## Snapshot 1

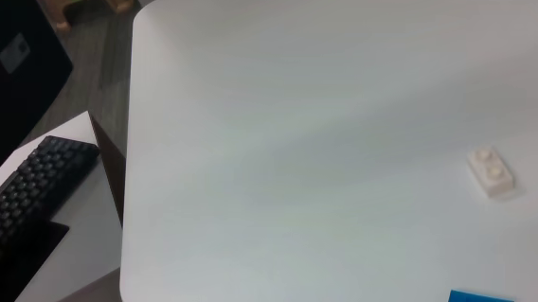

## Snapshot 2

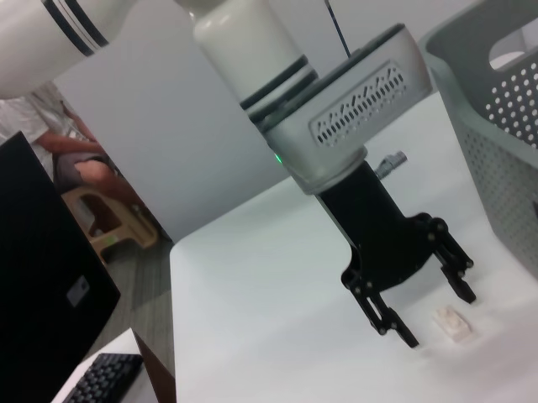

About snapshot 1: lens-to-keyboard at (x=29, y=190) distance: 83.5 cm
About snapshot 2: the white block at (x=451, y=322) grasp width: 2.0 cm
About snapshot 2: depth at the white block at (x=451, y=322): 41.5 cm
